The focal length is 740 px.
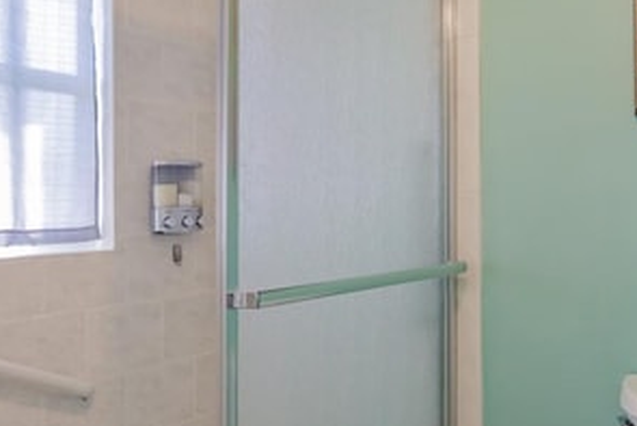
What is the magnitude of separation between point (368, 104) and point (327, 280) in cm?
38

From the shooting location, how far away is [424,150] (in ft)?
5.54

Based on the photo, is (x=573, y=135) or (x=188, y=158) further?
(x=188, y=158)

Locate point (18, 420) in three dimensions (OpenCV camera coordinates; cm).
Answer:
(-69, 48, 174)

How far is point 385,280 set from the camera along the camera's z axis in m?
1.47

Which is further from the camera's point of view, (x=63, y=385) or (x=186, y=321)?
(x=186, y=321)

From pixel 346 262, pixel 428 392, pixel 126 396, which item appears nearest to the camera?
pixel 346 262

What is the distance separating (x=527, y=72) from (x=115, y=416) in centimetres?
134

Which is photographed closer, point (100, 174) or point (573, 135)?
point (573, 135)

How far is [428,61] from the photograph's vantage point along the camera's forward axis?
1.73 m

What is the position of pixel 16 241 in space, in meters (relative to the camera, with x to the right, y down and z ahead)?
(-0.70, 0.07, 1.82)

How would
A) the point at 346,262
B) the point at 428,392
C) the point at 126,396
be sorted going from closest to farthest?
the point at 346,262, the point at 428,392, the point at 126,396

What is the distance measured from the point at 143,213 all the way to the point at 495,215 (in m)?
0.96

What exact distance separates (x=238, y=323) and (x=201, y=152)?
45.8 inches

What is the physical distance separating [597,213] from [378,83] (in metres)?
0.53

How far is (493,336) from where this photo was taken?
1.68 m

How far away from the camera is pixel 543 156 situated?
63.9 inches

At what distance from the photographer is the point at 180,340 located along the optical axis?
214 centimetres

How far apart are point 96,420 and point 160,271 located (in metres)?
0.44

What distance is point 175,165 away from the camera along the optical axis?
211 cm

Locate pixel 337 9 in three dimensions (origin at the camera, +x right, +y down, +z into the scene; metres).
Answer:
(0.04, -0.37, 1.44)

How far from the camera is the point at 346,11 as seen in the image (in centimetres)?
147

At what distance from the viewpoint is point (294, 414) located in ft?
4.19
